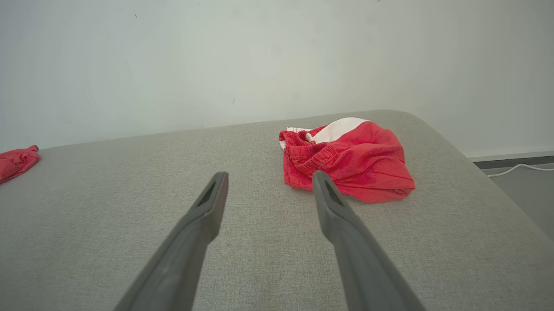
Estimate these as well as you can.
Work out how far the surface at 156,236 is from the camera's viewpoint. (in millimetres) 250 mm
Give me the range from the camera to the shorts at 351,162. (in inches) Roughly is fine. 10 in
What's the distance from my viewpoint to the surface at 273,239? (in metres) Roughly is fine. 0.23 m
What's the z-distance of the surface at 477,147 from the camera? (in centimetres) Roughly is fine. 67 cm
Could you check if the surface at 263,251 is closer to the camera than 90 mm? no
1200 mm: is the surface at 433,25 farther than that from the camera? no
